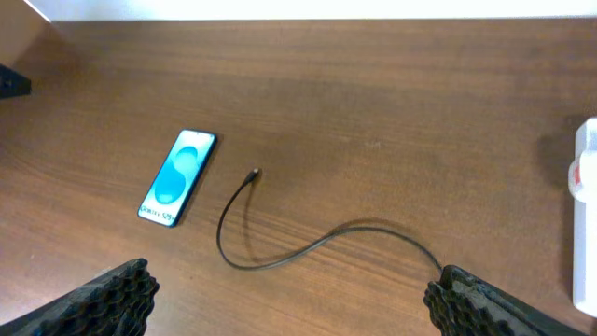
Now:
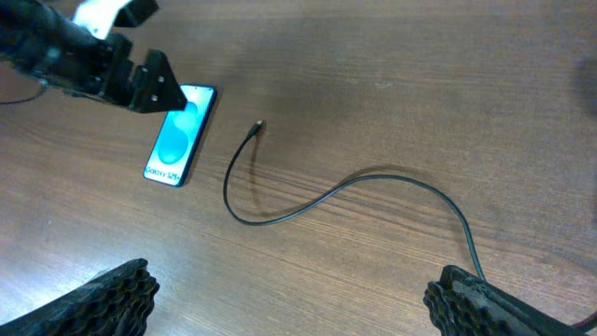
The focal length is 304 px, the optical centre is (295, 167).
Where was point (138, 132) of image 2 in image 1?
[137, 171]
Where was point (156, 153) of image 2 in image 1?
[152, 193]
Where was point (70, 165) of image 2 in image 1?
[63, 199]
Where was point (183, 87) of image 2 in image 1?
[185, 132]
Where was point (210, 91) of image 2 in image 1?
[211, 137]
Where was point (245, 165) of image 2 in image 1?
[240, 210]
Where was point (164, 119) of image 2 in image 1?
[164, 160]
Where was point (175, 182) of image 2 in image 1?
[169, 222]
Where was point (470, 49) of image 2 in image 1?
[448, 118]
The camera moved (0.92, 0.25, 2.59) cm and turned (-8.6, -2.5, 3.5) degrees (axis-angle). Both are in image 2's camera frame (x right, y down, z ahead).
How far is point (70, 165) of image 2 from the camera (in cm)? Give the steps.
Match in image 1: (63, 199)
Lens distortion: small
Corrected for the turn = (63, 199) rotated by (8.6, 2.5, -3.5) degrees = (86, 166)
Shift in x = 86 - 70 = 16 px
Pixels from centre = 86 - 295 = -209 px
Depth = (focal length * move right - pixels from centre * move ahead) / shift = (304 * 0.92 - (-209) * 2.59) / 16 = (279.68 - (-541.31)) / 16 = 820.99 / 16 = 51.3 cm
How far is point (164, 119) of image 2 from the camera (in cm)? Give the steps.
Match in image 1: (164, 160)
Lens distortion: small
Corrected for the turn = (164, 160) rotated by (8.6, 2.5, -3.5) degrees = (176, 122)
Shift in x = 176 - 164 = 12 px
Pixels from centre = 176 - 295 = -119 px
Depth = (focal length * move right - pixels from centre * move ahead) / shift = (304 * 0.92 - (-119) * 2.59) / 12 = (279.68 - (-308.21)) / 12 = 587.89 / 12 = 49.0 cm
